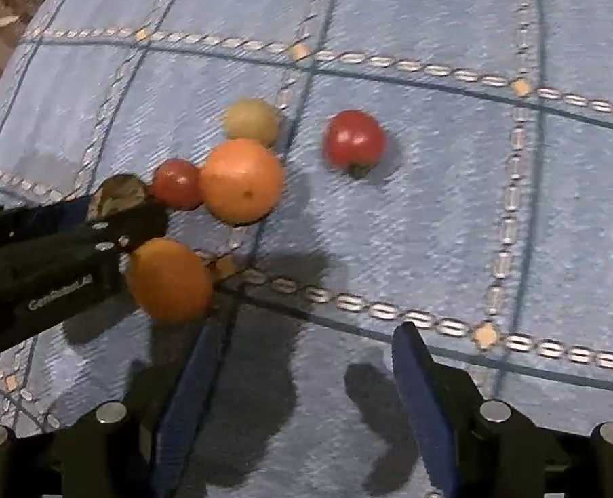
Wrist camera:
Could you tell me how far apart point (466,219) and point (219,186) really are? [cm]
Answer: That's roughly 11.4 cm.
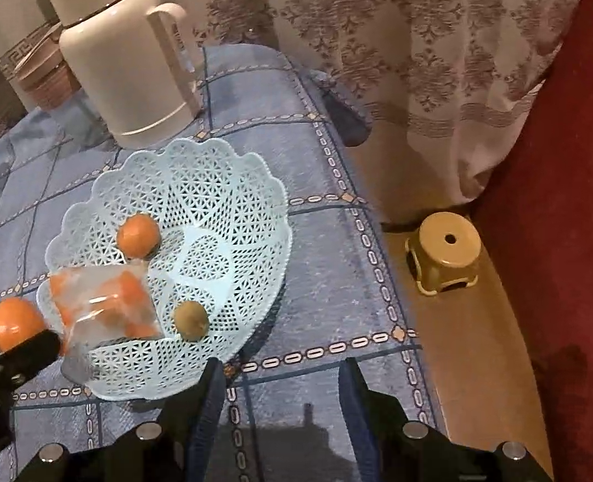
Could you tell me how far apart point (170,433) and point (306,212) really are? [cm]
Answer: That's roughly 23.5 cm.
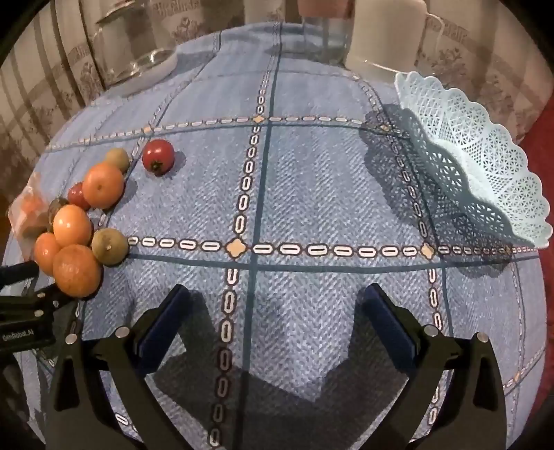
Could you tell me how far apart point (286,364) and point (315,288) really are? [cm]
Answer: That's roughly 4.3 cm.
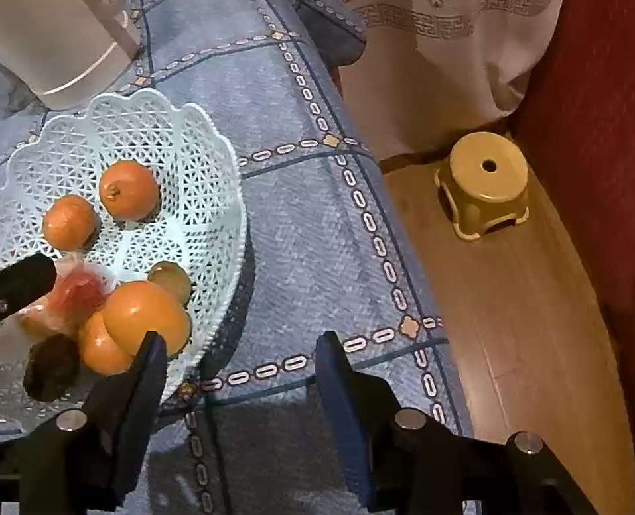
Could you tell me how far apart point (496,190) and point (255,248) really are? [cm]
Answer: That's roughly 77.0 cm.
